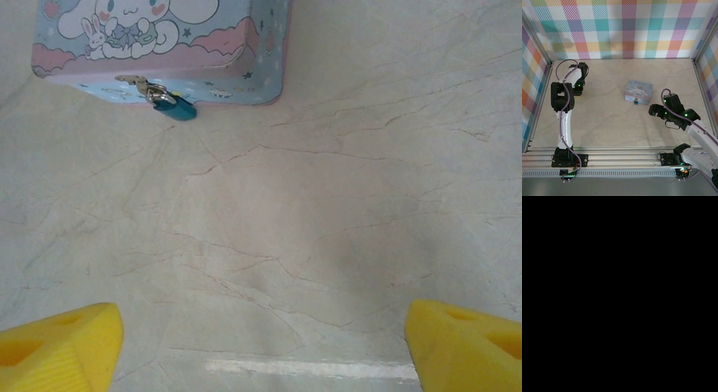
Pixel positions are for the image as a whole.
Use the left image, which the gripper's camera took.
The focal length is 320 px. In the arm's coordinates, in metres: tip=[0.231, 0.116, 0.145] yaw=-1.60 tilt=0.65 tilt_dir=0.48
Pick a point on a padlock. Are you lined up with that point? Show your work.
Padlock: at (176, 107)
Going straight down, the gripper lands at: (332, 265)
Gap right in the picture ≈ -0.109 m
Gap up in the picture ≈ 0.120 m
Picture right, in the arm's axes = (cos(yaw), sin(yaw)) = (cos(-1.60), sin(-1.60)) = (-0.029, -1.000)
Picture up, in the arm's axes = (-sin(yaw), cos(yaw)) = (1.000, -0.029)
Move = gap right · picture right + gap up · picture up = -0.109 · (-0.029, -1.000) + 0.120 · (1.000, -0.029) = (0.123, 0.106) m
Target = tip + move = (0.231, 0.116) + (0.123, 0.106) = (0.354, 0.222) m
Length of the move = √(0.123² + 0.106²) = 0.162 m
Lined up (within 0.02 m)? 0.162 ≥ 0.02, so no
